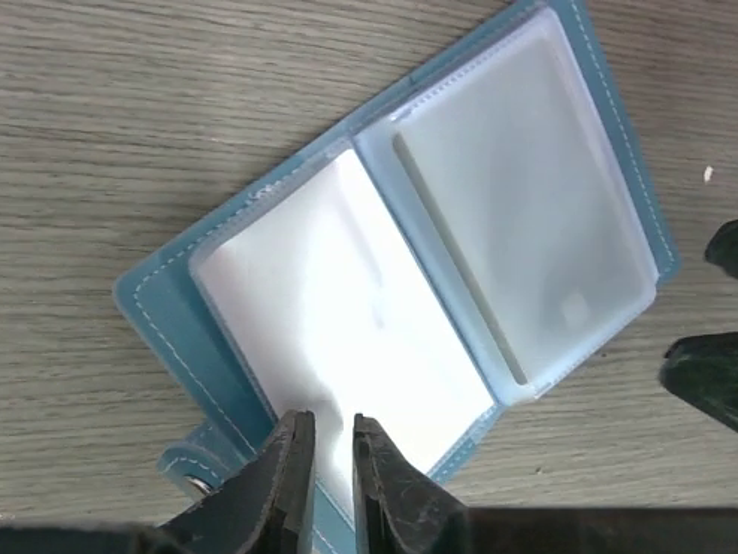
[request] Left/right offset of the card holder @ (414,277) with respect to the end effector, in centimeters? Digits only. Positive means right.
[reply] +2.3
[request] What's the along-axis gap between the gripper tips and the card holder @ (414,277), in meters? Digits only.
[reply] 0.041
